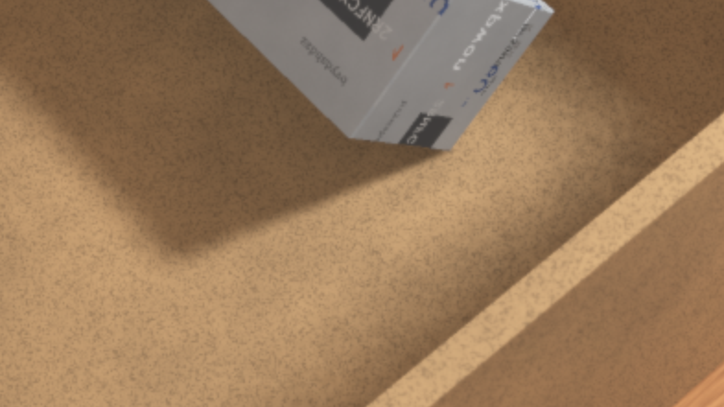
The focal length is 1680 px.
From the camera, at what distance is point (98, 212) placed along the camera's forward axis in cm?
64.3

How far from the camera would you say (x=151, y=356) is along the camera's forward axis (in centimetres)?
61.1

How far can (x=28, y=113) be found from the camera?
2.189ft

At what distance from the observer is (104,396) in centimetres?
60.5

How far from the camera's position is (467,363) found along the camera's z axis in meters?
0.419

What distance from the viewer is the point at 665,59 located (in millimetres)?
654

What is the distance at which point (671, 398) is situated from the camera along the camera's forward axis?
0.580 m
